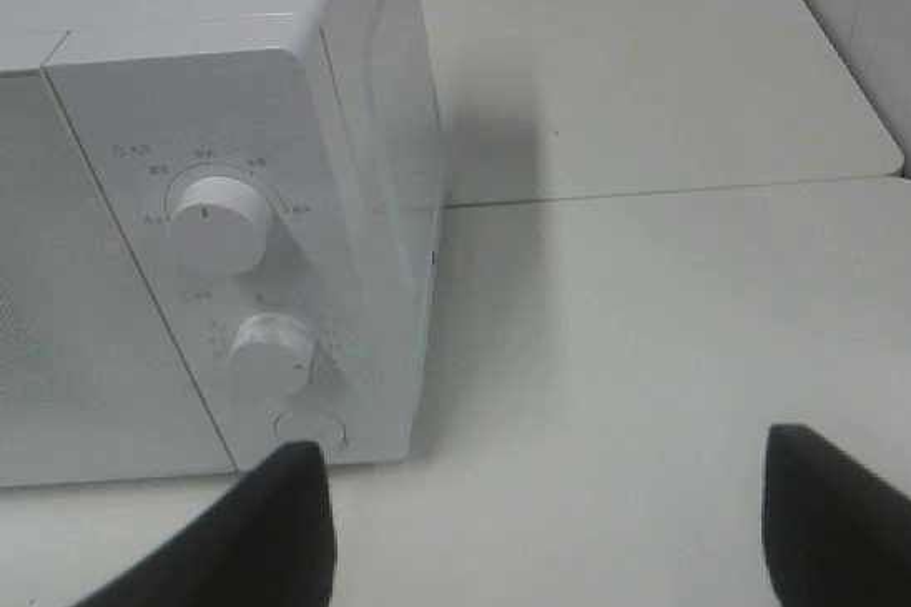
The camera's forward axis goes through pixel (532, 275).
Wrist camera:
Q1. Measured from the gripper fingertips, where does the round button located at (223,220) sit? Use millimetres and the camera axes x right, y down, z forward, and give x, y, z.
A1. [-119, -52, 201]

